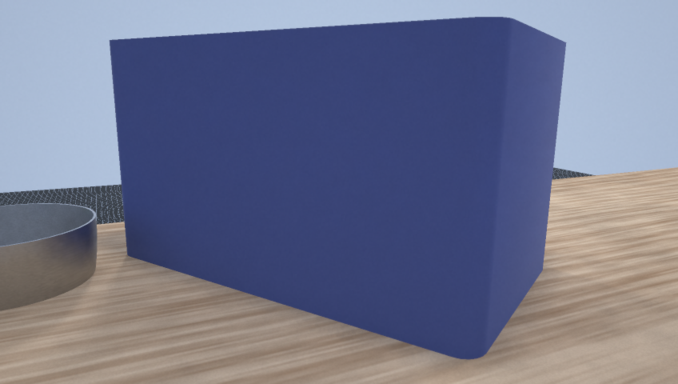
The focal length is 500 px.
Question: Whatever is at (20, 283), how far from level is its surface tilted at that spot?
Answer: 83°

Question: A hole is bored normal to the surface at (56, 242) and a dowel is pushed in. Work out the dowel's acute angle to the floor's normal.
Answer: 89°

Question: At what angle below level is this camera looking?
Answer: 12°

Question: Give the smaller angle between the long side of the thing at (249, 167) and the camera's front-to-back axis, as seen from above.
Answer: 57°

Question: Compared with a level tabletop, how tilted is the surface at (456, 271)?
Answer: 90°

